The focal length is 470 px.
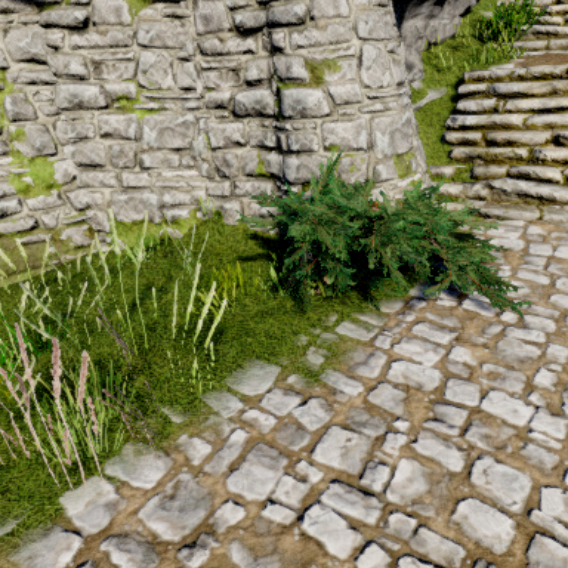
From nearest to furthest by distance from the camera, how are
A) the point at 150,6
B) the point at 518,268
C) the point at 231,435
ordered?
the point at 231,435 → the point at 518,268 → the point at 150,6

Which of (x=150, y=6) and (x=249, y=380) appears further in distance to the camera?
(x=150, y=6)

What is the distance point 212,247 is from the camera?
21.2 ft

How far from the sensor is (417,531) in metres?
2.65

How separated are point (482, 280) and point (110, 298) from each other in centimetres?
414

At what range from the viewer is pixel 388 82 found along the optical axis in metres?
5.42

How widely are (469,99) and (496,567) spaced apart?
7.19 meters

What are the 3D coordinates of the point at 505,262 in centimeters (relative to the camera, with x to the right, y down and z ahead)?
(257, -25, 530)

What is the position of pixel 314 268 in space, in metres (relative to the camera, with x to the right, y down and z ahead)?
(0.32, -0.16, 4.78)

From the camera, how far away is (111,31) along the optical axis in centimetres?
618

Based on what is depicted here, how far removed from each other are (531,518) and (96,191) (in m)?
6.37

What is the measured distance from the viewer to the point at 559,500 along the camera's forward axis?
2742 mm

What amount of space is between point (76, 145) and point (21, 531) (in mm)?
5201

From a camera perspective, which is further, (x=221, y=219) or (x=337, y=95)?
(x=221, y=219)

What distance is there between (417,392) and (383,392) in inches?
10.3

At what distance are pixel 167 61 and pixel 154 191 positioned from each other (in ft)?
5.63

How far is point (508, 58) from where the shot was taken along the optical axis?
322 inches

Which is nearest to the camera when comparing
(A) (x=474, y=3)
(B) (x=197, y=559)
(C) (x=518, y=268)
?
(B) (x=197, y=559)

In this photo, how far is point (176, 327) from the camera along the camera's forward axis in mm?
4750

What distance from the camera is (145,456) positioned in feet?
10.6

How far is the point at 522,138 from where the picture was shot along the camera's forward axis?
6.67 meters

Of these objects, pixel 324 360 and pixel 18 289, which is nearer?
pixel 324 360

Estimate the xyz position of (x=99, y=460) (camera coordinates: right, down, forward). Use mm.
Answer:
(-1225, 1184, 3308)
